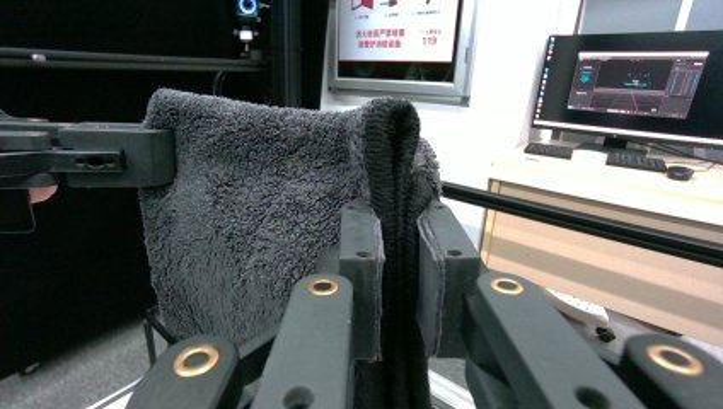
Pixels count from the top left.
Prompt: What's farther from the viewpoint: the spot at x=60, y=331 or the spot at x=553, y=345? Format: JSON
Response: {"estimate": "spot at x=60, y=331"}

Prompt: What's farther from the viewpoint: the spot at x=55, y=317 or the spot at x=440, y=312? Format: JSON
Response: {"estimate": "spot at x=55, y=317"}

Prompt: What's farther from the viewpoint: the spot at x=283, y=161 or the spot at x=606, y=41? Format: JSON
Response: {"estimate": "spot at x=606, y=41"}

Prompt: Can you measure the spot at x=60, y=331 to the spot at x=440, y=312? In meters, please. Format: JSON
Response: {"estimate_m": 1.6}

